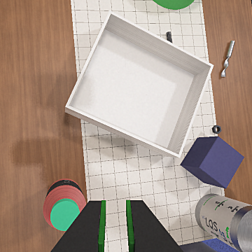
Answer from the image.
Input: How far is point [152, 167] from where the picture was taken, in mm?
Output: 390
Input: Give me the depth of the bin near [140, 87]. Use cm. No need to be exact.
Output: 39
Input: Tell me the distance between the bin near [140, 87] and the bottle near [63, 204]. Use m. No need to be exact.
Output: 0.22
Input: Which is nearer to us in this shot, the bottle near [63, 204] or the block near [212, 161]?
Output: bottle
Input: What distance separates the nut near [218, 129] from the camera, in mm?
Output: 422
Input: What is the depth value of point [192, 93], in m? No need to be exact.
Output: 0.39
